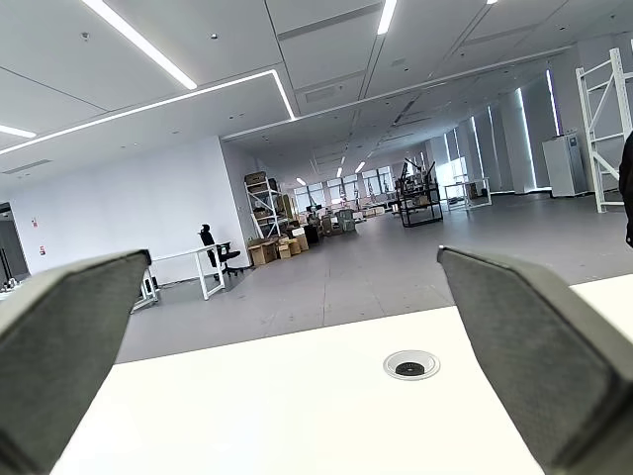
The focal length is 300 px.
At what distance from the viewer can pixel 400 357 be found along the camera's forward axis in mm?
381

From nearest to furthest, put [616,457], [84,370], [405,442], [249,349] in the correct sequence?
[616,457] → [84,370] → [405,442] → [249,349]

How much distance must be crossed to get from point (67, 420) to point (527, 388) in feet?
0.31

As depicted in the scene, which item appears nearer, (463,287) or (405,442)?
(463,287)

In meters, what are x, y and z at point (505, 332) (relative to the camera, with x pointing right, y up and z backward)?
(0.042, -0.018, -0.067)

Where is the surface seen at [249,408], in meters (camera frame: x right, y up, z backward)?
(-0.076, -0.183, -0.348)

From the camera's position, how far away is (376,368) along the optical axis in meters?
0.37

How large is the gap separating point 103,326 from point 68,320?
0.041ft

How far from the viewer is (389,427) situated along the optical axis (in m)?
0.27

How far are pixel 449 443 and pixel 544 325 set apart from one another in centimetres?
24.1

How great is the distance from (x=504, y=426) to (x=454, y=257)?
0.24 metres

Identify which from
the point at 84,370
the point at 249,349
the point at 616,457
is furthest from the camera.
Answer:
the point at 249,349

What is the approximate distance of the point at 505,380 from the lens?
6.9 centimetres

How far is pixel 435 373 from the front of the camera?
1.097 ft

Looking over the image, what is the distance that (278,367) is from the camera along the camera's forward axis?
42.7cm

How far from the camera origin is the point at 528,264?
0.207 ft

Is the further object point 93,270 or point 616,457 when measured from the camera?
point 93,270

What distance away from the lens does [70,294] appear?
62 mm

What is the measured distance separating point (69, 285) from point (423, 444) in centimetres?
27.4

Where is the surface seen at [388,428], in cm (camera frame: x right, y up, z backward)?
(6.5, -16.0, -26.9)

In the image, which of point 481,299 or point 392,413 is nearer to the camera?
point 481,299

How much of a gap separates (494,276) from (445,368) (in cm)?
31.8

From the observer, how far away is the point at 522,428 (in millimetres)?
65
